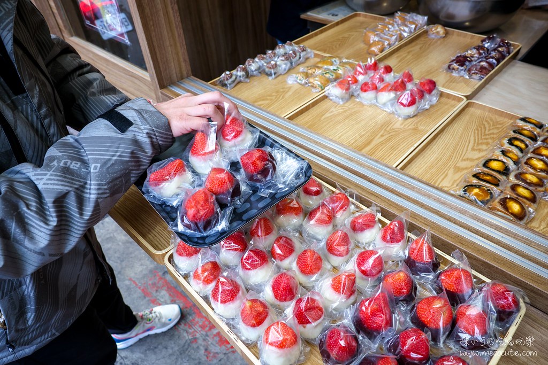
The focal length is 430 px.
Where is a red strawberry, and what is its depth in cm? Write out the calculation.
Location: (373, 315)
Edges: (366, 335), (382, 292)
Size in pixels = √((382 - 366)² + (335 - 292)²) = 46 px
Real size ≈ 5.8 cm
Distance from the camera = focal length · real size / size in pixels = 430 · 5.8 / 46 = 54.2 cm
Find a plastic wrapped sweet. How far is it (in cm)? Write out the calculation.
Location: (457, 280)
Edges: (456, 304), (458, 250)
Size in pixels = √((458 - 456)² + (304 - 250)²) = 54 px
Real size ≈ 7.1 cm
Distance from the camera = focal length · real size / size in pixels = 430 · 7.1 / 54 = 56.5 cm
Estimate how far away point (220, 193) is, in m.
0.599
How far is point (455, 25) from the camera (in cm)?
120.2
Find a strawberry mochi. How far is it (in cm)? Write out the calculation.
Location: (255, 318)
Edges: (248, 339), (260, 299)
Size in pixels = √((260 - 248)² + (339 - 299)²) = 42 px
Real size ≈ 5.4 cm
Distance from the camera = focal length · real size / size in pixels = 430 · 5.4 / 42 = 55.3 cm
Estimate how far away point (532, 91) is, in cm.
95.9
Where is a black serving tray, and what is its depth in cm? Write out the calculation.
Location: (238, 211)
Edges: (157, 211), (311, 173)
Size in pixels = √((311 - 157)² + (211 - 173)²) = 159 px
Real size ≈ 22.5 cm
Distance from the camera = focal length · real size / size in pixels = 430 · 22.5 / 159 = 60.8 cm
